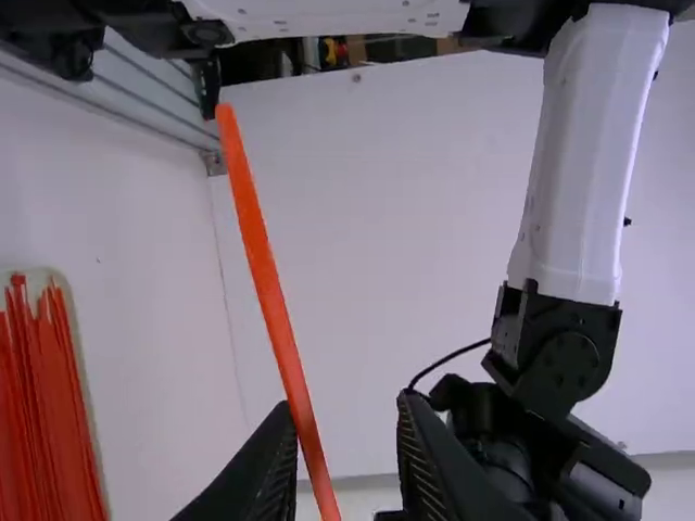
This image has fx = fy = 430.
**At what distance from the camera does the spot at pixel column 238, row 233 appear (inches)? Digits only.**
31.1

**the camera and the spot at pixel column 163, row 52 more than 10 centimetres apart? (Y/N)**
Y

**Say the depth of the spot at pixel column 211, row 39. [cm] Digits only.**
30.1

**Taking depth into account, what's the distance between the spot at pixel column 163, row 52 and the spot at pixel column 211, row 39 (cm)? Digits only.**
4.1

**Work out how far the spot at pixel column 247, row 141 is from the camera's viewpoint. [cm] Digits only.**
77.4

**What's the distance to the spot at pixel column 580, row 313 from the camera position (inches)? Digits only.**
10.1

